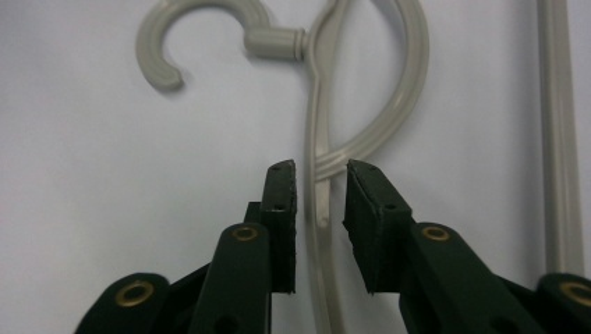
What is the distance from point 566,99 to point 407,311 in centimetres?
9.9

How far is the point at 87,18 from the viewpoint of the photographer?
0.16m

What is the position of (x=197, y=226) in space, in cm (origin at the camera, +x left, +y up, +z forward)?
(3.6, -2.2, 11.1)

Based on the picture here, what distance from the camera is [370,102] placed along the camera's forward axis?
11.8 cm

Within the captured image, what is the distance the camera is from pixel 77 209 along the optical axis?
12.5 cm

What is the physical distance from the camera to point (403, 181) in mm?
106

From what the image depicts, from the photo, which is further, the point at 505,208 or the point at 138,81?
the point at 138,81

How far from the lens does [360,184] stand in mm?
84

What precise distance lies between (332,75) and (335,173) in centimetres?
4.4

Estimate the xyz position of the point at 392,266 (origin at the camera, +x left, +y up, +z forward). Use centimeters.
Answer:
(-2.4, -2.4, 7.4)

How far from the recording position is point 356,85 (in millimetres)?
121

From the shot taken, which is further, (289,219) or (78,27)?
(78,27)

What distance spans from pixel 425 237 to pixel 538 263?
0.194ft

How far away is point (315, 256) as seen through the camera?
0.10 meters

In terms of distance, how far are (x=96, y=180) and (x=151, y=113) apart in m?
0.04

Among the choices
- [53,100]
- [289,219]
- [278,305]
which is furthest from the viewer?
[53,100]

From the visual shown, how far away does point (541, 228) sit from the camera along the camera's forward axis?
97 millimetres
